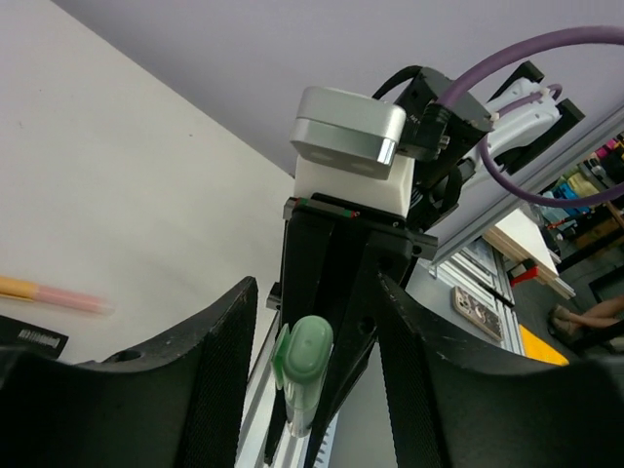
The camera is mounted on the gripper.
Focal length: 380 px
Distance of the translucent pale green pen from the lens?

12.1 centimeters

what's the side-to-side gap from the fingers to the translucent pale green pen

left 0.4 centimeters

